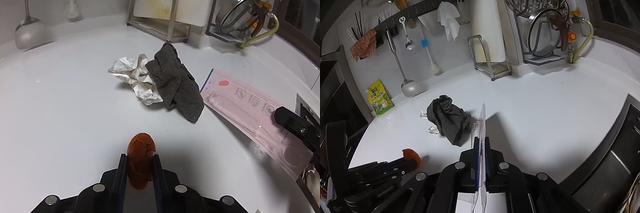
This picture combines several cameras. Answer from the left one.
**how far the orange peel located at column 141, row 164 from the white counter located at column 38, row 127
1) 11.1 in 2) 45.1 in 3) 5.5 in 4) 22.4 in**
3

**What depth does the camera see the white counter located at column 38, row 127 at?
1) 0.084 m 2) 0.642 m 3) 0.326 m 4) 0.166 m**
4

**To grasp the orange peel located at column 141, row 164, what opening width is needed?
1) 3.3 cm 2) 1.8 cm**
2

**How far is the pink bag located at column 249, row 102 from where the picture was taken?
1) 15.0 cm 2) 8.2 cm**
1

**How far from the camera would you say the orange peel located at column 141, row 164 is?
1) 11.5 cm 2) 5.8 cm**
1

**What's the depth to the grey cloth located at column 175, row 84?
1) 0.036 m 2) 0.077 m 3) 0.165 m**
3

